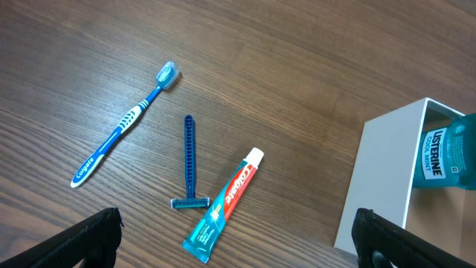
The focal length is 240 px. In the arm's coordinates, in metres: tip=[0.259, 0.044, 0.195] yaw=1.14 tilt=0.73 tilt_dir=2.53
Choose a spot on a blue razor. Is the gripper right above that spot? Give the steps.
Blue razor: at (192, 202)
Where the gripper would land: (209, 206)
Gap right in the picture ≈ -0.021 m
Gap up in the picture ≈ 0.005 m
Picture right, in the arm's axes = (cos(yaw), sin(yaw)) = (cos(1.14), sin(1.14)) = (0.418, 0.909)
Picture up, in the arm's axes = (-sin(yaw), cos(yaw)) = (-0.909, 0.418)
Move = gap right × picture right + gap up × picture up = -0.021 × (0.418, 0.909) + 0.005 × (-0.909, 0.418) = (-0.013, -0.017) m
Goal = tip + move = (0.259, 0.044) + (-0.013, -0.017) = (0.246, 0.027) m
Distance to move = √((-0.013)² + (-0.017)²) = 0.021 m
Lined up (within 0.02 m)? 0.021 ≥ 0.02, so no
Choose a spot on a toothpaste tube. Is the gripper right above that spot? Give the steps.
Toothpaste tube: at (198, 243)
Where the gripper would land: (209, 206)
Gap right in the picture ≈ -0.011 m
Gap up in the picture ≈ -0.040 m
Picture right, in the arm's axes = (cos(yaw), sin(yaw)) = (cos(1.14), sin(1.14)) = (0.418, 0.909)
Picture up, in the arm's axes = (-sin(yaw), cos(yaw)) = (-0.909, 0.418)
Move = gap right × picture right + gap up × picture up = -0.011 × (0.418, 0.909) + (-0.040) × (-0.909, 0.418) = (0.032, -0.027) m
Goal = tip + move = (0.259, 0.044) + (0.032, -0.027) = (0.291, 0.017) m
Distance to move = √(0.032² + (-0.027)²) = 0.042 m
Lined up (within 0.02 m)? 0.042 ≥ 0.02, so no
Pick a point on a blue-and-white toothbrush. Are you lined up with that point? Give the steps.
Blue-and-white toothbrush: at (169, 71)
Where the gripper would land: (209, 206)
Gap right in the picture ≈ -0.058 m
Gap up in the picture ≈ 0.163 m
Picture right, in the arm's axes = (cos(yaw), sin(yaw)) = (cos(1.14), sin(1.14)) = (0.418, 0.909)
Picture up, in the arm's axes = (-sin(yaw), cos(yaw)) = (-0.909, 0.418)
Move = gap right × picture right + gap up × picture up = -0.058 × (0.418, 0.909) + 0.163 × (-0.909, 0.418) = (-0.172, 0.015) m
Goal = tip + move = (0.259, 0.044) + (-0.172, 0.015) = (0.087, 0.059) m
Distance to move = √((-0.172)² + 0.015²) = 0.173 m
Lined up (within 0.02 m)? 0.173 ≥ 0.02, so no
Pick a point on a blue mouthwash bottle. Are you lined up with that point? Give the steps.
Blue mouthwash bottle: at (445, 166)
Where the gripper would land: (209, 206)
Gap right in the picture ≈ 0.237 m
Gap up in the picture ≈ 0.042 m
Picture right, in the arm's axes = (cos(yaw), sin(yaw)) = (cos(1.14), sin(1.14)) = (0.418, 0.909)
Picture up, in the arm's axes = (-sin(yaw), cos(yaw)) = (-0.909, 0.418)
Move = gap right × picture right + gap up × picture up = 0.237 × (0.418, 0.909) + 0.042 × (-0.909, 0.418) = (0.061, 0.233) m
Goal = tip + move = (0.259, 0.044) + (0.061, 0.233) = (0.320, 0.277) m
Distance to move = √(0.061² + 0.233²) = 0.241 m
Lined up (within 0.02 m)? 0.241 ≥ 0.02, so no
